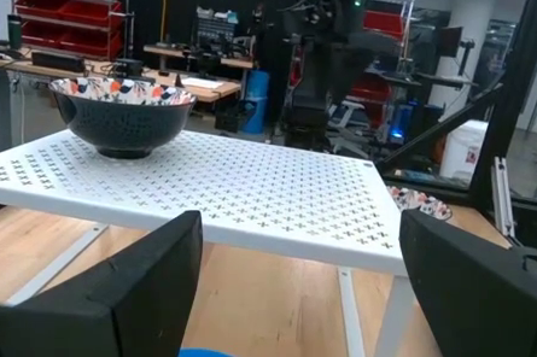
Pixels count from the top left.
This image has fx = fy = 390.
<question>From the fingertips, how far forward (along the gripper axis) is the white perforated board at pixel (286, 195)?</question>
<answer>17.7 centimeters</answer>
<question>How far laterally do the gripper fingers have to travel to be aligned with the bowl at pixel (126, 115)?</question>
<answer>11.8 centimeters to the left</answer>
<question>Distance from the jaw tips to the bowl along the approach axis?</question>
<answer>18.9 centimeters</answer>
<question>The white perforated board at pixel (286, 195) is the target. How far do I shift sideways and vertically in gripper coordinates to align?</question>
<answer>0.2 centimeters to the right, then 7.1 centimeters down</answer>
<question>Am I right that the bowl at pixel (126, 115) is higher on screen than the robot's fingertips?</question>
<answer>yes</answer>
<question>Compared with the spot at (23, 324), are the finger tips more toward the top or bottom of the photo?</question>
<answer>top</answer>
